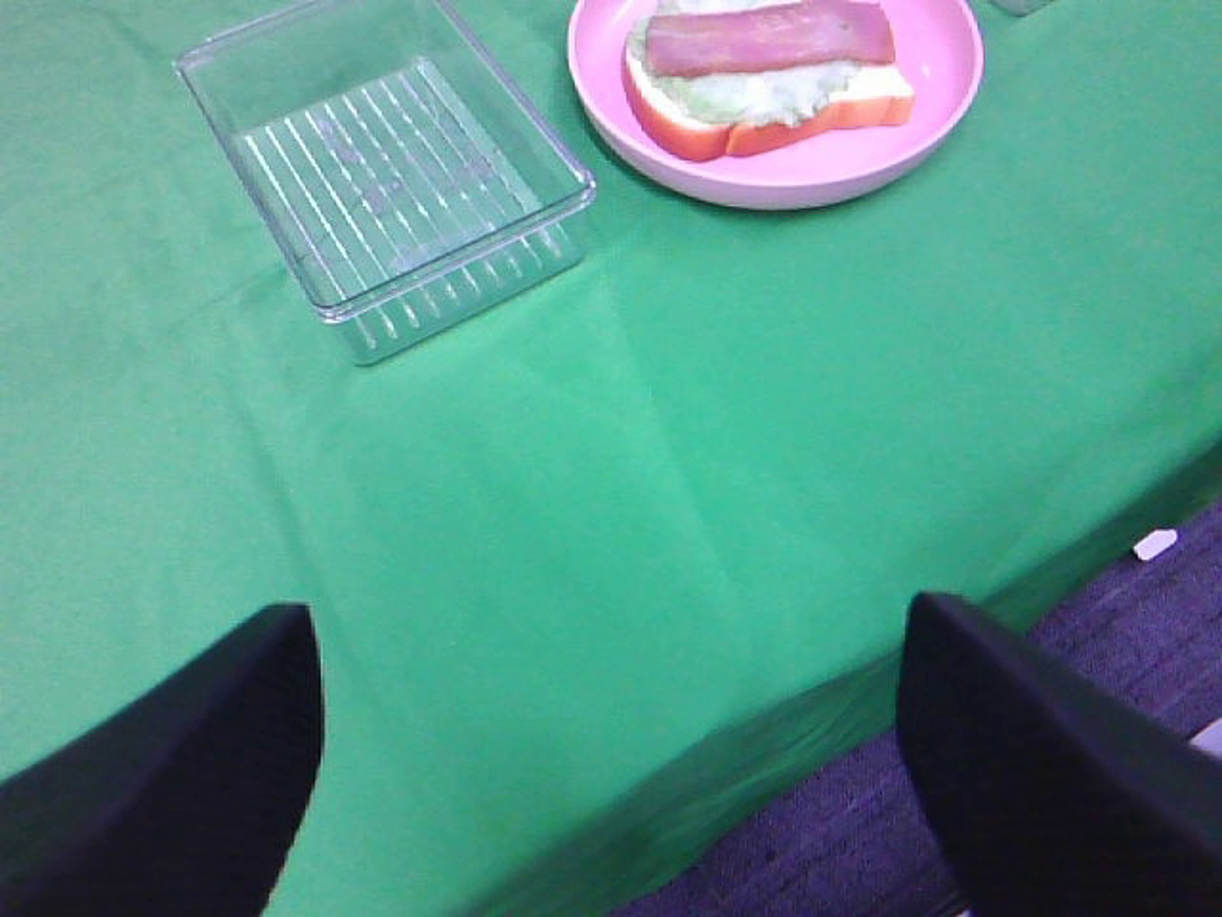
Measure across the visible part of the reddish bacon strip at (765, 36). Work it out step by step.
Physical size ≈ 12.5 cm
Edges: (647, 44), (890, 29)
Apparent size = √((890 - 647)² + (44 - 29)²) = 243 px
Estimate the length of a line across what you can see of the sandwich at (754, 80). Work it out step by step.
Physical size ≈ 14.3 cm
Edges: (623, 80), (905, 80)
Apparent size = 905 - 623 = 282 px
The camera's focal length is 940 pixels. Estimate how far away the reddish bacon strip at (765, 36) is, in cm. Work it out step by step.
Distance from the camera = focal length · physical size / apparent size = 940 · 12.5 / 243 = 48.4 cm
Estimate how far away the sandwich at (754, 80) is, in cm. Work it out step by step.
Distance from the camera = focal length · physical size / apparent size = 940 · 14.3 / 282 = 47.7 cm
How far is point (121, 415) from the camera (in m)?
0.42
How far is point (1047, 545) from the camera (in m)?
0.39
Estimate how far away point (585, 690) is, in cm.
35.1
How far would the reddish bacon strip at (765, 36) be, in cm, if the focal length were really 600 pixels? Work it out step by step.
Distance from the camera = focal length · physical size / apparent size = 600 · 12.5 / 243 = 30.9 cm
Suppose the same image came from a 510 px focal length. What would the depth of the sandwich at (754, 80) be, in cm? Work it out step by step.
Distance from the camera = focal length · physical size / apparent size = 510 · 14.3 / 282 = 25.9 cm
